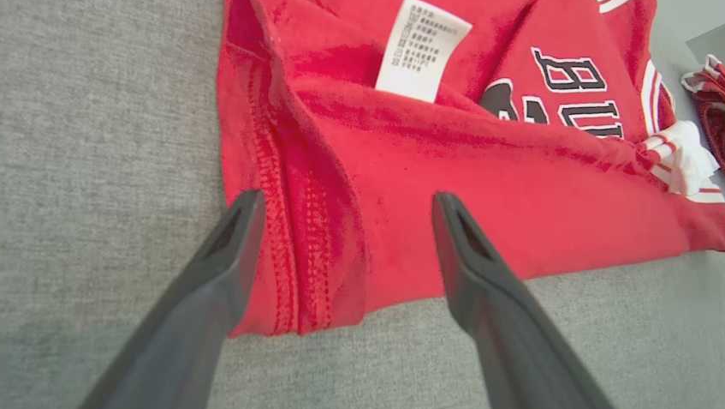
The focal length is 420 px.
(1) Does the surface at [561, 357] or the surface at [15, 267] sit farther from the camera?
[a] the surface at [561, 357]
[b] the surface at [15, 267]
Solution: b
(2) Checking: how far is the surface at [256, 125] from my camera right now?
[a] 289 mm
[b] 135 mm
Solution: b
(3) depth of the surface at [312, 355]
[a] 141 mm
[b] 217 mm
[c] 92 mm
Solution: a
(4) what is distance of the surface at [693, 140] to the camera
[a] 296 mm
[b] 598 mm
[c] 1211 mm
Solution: a
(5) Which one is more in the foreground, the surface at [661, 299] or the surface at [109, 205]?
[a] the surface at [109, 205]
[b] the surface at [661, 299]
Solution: a
